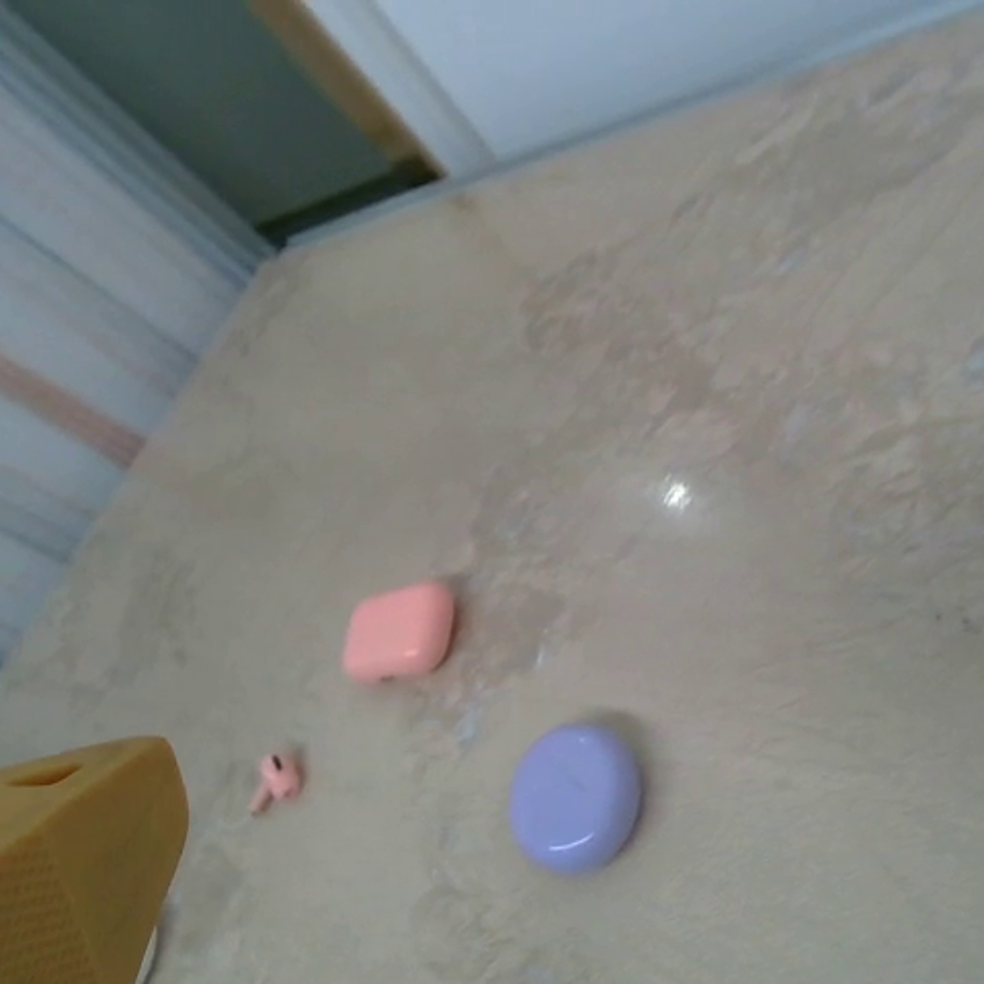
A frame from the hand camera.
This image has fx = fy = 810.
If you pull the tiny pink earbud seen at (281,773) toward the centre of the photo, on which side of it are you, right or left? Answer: right
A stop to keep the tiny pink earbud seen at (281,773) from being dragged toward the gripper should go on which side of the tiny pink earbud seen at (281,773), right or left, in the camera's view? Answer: right
